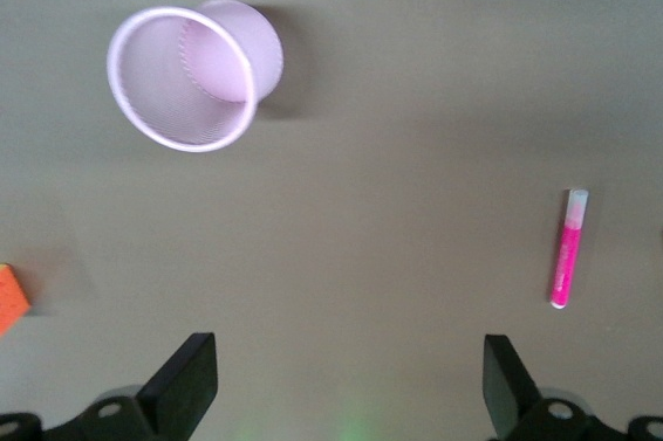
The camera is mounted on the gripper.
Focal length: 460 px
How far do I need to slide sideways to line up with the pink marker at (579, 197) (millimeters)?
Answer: right 188
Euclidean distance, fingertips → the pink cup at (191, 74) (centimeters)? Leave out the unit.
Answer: 28.0
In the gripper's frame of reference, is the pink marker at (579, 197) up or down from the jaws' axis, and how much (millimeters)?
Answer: up 36
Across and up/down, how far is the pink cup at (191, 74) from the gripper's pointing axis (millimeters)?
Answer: left 136, up 137
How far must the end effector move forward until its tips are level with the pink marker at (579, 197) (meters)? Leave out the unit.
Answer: 0.242
